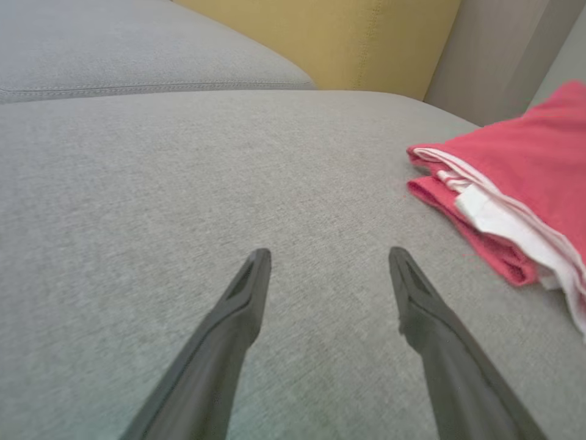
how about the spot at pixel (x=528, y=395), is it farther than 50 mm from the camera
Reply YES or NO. YES
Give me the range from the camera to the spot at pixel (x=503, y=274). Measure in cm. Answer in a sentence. The spot at pixel (x=503, y=274) sits 17.9 cm from the camera.
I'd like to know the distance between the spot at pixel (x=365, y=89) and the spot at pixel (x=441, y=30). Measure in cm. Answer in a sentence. The distance of the spot at pixel (x=365, y=89) from the spot at pixel (x=441, y=30) is about 24.7 cm.
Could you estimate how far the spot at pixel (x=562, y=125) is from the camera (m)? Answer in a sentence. The camera sees the spot at pixel (x=562, y=125) at a depth of 0.217 m.
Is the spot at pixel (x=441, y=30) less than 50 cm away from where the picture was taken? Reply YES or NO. NO
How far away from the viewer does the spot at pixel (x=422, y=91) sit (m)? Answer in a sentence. Along the camera's viewing axis, the spot at pixel (x=422, y=91) is 0.784 m out.
